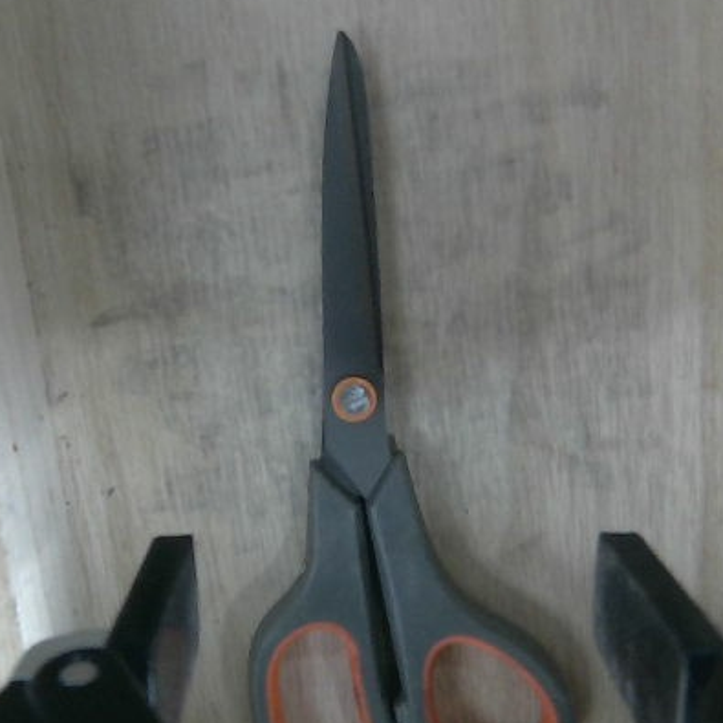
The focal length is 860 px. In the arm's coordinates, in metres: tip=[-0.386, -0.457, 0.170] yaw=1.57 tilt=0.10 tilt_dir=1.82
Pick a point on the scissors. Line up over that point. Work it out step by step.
Scissors: pixel (372, 586)
Where the gripper would land: (374, 488)
Offset right in the image ≈ -0.001 m
Offset up in the image ≈ -0.025 m
Image right, in the arm's axes = (cos(yaw), sin(yaw)) = (cos(1.57), sin(1.57)) = (0.001, 1.000)
Image up, in the arm's axes = (-sin(yaw), cos(yaw)) = (-1.000, 0.001)
Move = offset right × image right + offset up × image up = -0.001 × (0.001, 1.000) + (-0.025) × (-1.000, 0.001) = (0.025, -0.001) m
Target = tip + move = (-0.386, -0.457) + (0.025, -0.001) = (-0.361, -0.458) m
Distance to move = √(0.025² + (-0.001)²) = 0.025 m
Already lined up (within 0.02 m)? 0.025 ≥ 0.02, so no
